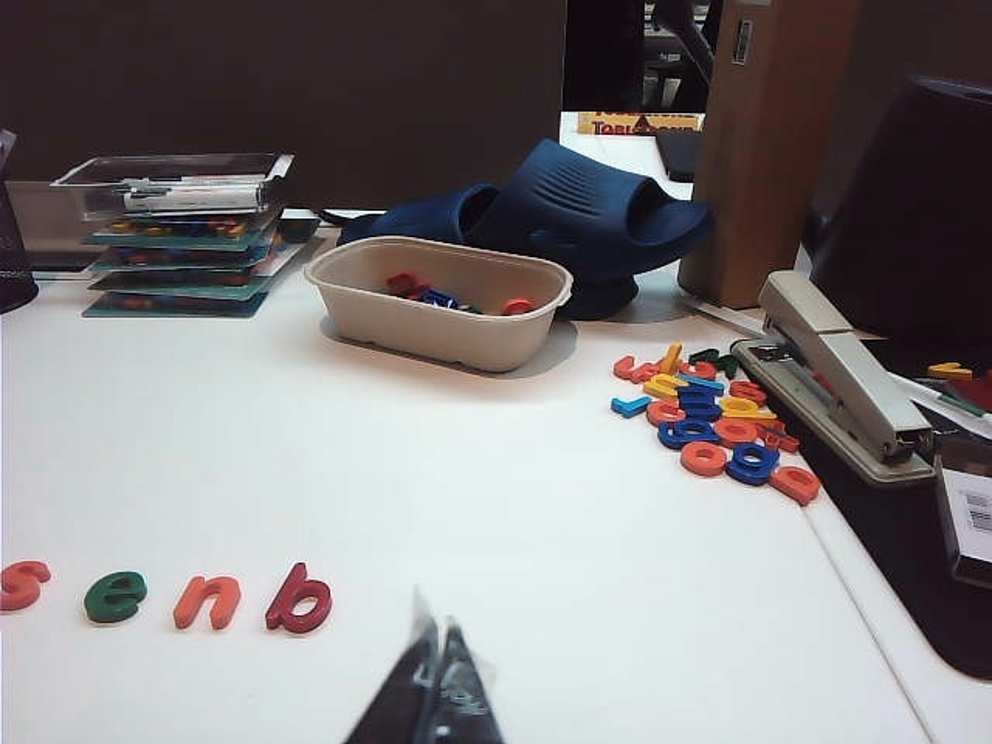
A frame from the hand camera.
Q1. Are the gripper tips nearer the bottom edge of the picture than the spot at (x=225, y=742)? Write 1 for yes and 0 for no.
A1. 0.

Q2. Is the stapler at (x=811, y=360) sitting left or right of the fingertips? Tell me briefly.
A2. The stapler at (x=811, y=360) lies to the gripper's right.

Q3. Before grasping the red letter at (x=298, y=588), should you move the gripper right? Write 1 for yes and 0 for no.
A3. 0

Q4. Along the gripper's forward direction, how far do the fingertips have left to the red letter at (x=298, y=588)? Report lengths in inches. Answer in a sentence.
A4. The along-axis distance from the fingertips to the red letter at (x=298, y=588) works out to 6 inches.

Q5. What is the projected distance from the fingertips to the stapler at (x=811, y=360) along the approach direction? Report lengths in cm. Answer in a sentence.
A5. To be level with the stapler at (x=811, y=360), the gripper must still advance 31 centimeters.

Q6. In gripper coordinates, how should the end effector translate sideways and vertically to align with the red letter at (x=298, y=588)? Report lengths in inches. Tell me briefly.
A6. It's 3 inches to the left and 6 inches down.

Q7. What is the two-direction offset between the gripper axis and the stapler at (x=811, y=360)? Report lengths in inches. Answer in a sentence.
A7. The gripper should go 7 inches to the right and 5 inches down.

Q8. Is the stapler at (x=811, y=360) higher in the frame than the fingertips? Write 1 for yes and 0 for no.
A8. 1.

